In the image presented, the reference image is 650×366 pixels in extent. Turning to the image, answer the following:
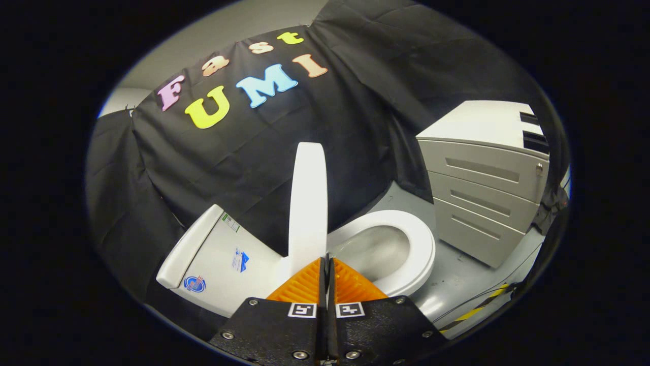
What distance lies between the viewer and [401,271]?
0.894ft

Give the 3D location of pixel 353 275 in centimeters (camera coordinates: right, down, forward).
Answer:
(1.6, 7.2, 10.6)

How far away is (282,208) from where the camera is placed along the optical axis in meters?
1.006

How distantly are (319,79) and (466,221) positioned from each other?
1244mm

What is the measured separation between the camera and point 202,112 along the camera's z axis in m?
0.711

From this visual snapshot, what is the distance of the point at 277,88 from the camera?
84.8cm

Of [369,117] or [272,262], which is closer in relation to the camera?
[272,262]

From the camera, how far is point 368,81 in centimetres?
84.6

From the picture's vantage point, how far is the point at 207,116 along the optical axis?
28.85 inches

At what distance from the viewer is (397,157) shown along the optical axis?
43.26 inches

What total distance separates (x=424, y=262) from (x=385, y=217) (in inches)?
7.59

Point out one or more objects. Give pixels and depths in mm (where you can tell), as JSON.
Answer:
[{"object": "uncovered seat ring", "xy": [419, 243]}, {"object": "grey drawer cabinet", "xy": [483, 183]}, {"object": "grey floor", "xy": [456, 274], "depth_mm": 422}, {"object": "white toilet lid", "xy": [306, 203]}, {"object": "tank", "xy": [218, 258], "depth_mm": 277}]

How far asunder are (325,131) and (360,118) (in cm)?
30.2

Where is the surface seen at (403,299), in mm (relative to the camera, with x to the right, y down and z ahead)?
(39, 66, 63)

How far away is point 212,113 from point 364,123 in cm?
104.5

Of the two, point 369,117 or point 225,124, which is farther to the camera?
point 369,117

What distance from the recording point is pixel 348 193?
1134mm

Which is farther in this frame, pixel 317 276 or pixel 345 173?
pixel 345 173
